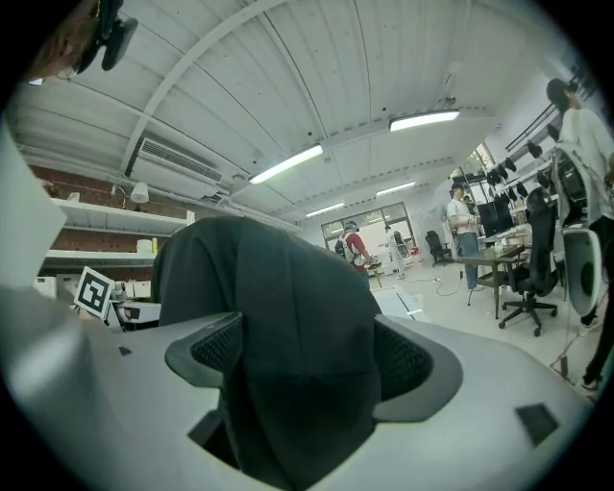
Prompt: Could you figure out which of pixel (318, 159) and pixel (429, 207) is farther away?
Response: Pixel (429, 207)

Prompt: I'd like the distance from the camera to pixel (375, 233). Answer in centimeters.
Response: 506 cm

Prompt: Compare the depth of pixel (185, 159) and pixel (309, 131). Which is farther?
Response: Pixel (309, 131)

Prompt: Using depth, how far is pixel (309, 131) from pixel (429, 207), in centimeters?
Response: 492 cm

